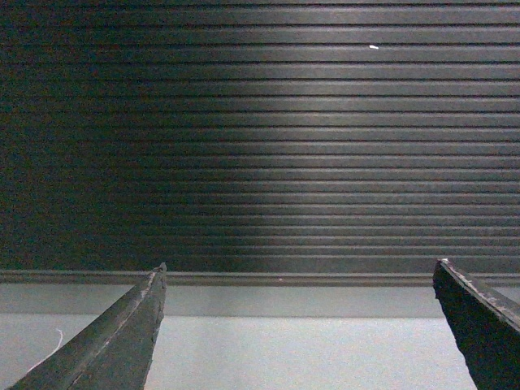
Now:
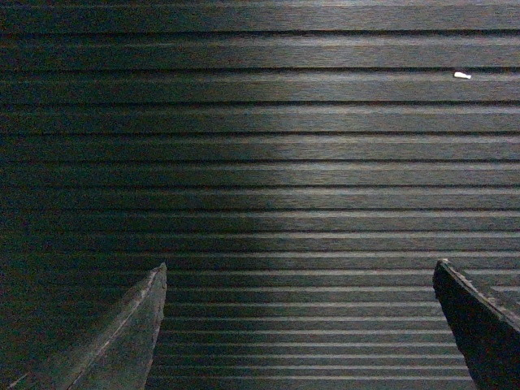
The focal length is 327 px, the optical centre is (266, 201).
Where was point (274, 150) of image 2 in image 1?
[277, 103]
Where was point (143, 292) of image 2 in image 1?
on the gripper
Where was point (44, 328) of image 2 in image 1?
[130, 225]
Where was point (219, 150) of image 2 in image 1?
[247, 103]
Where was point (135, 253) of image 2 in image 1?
[192, 170]
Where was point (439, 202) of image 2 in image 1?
[374, 136]
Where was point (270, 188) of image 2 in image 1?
[275, 127]
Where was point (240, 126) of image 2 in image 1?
[258, 89]
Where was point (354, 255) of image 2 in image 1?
[326, 172]
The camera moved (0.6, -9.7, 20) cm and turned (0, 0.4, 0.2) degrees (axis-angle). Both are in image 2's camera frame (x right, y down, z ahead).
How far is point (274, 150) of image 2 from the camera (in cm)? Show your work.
Same point in image 1: (277, 103)
Lens distortion: small
Without the rotation = (277, 103) rotated by (0, -0.4, -0.2) degrees = (274, 103)
Shift in y = 103 − 150 = -47 px
Pixels from centre = 103 − 201 = -98 px
Depth = (focal length × move down − pixels from centre × move ahead) / shift = (327 × (-9.7) − (-98) × 20) / (-47) = (-3171.9 − (-1960)) / (-47) = -1211.9 / (-47) = 25.8 cm
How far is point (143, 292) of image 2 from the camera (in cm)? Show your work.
Same point in image 1: it moves with the camera, so can't triangulate
Depth by eye ≈ 8.6 cm
